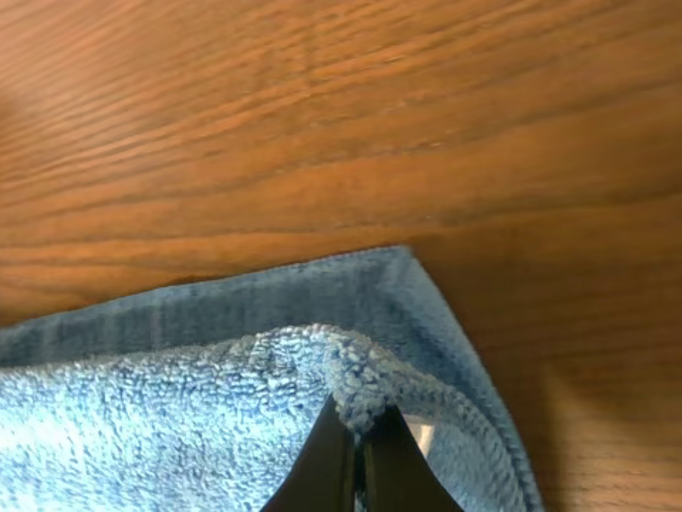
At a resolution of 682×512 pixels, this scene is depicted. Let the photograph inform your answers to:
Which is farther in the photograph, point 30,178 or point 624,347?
point 30,178

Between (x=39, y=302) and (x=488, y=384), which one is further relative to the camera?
(x=39, y=302)

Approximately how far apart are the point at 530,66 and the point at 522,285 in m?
0.067

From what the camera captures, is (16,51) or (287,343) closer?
(287,343)

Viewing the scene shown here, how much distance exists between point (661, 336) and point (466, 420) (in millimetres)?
54

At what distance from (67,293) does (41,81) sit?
128 mm

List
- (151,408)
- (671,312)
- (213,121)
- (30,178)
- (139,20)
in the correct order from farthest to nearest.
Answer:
(30,178) > (139,20) > (213,121) > (151,408) > (671,312)

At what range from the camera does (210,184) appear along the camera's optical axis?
0.636 feet

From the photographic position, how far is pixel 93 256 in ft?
0.734

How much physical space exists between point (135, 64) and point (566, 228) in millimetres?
210

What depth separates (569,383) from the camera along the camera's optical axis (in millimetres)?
124

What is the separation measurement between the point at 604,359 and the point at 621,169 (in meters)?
0.052

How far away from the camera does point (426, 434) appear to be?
0.118 meters

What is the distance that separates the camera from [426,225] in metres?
0.149

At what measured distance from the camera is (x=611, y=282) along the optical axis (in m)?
0.123

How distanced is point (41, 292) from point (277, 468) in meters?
0.168

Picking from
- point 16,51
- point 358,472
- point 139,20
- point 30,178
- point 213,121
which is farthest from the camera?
point 16,51

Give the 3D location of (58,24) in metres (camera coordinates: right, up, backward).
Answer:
(-0.161, 0.132, -0.263)

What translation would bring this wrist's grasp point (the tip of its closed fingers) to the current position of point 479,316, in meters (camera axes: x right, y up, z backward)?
(0.040, 0.016, -0.043)

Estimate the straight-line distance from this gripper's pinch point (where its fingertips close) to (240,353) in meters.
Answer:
0.070

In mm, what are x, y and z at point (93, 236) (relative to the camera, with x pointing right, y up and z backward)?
(-120, 9, -226)

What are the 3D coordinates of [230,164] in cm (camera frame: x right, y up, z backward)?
(-4.5, 3.8, -19.0)

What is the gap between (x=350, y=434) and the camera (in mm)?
73

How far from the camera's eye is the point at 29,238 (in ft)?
0.821

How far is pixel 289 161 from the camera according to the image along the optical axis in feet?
0.580

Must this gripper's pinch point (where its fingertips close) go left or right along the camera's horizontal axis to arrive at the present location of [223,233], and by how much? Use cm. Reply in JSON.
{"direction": "left", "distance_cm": 4.9}

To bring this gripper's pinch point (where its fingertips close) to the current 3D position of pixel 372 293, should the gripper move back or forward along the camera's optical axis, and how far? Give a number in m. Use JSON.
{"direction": "forward", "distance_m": 0.058}
